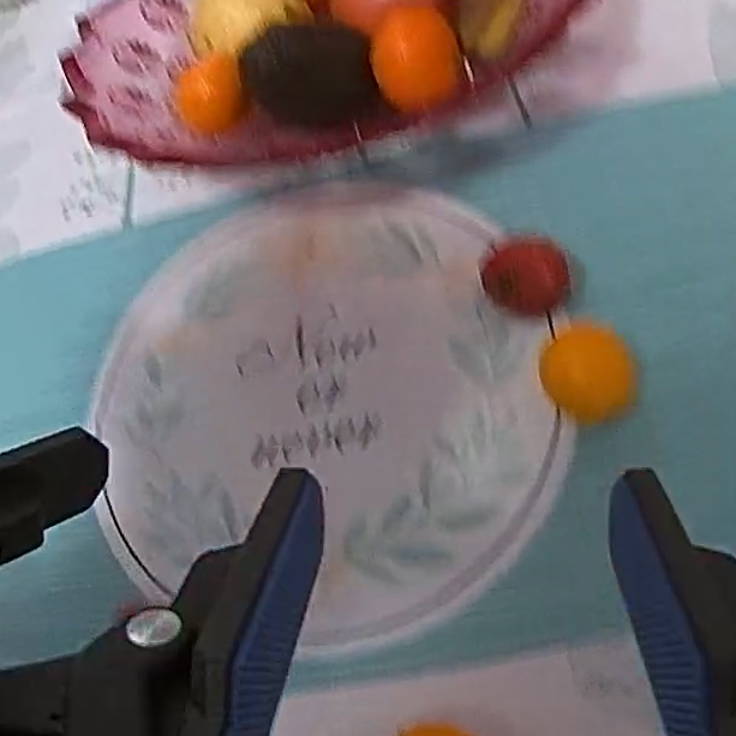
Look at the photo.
The camera sees the small orange near [412, 51] at a depth of 300 mm.
A gripper closing on the red fruit near [525, 273] needs an opening of about 33 mm.
The small orange near [412, 51] measures 38 mm across.
A string stretched from the red fruit near [525, 273] to the dark avocado near [312, 77] would measure 125 mm.
